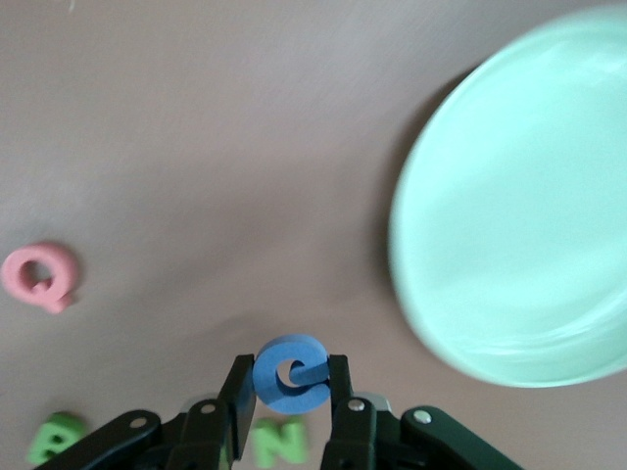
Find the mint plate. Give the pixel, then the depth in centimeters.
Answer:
[518,216], 22.0 centimeters

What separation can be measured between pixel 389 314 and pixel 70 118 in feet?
0.668

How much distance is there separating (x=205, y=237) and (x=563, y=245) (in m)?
0.211

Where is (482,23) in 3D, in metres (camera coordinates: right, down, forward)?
(0.087, -0.111, 0.195)

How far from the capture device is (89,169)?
195 mm

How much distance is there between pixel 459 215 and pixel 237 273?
0.131m

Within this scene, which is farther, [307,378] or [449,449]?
[307,378]

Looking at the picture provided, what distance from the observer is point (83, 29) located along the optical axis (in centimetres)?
17.9

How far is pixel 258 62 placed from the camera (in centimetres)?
19.0

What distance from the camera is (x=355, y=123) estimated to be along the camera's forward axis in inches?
7.93

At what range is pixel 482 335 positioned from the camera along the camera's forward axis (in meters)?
0.231

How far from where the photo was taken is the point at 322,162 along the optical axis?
205mm

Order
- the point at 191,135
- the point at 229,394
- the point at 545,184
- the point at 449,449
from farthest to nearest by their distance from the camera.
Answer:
the point at 545,184
the point at 191,135
the point at 229,394
the point at 449,449

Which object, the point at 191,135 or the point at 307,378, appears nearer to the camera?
the point at 307,378

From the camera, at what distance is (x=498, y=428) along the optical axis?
26.3cm

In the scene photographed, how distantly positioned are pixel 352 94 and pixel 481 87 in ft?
0.214

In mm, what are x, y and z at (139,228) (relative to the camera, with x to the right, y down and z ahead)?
(-96, -4, 205)

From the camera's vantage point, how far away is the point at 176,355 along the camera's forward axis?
22.6 centimetres
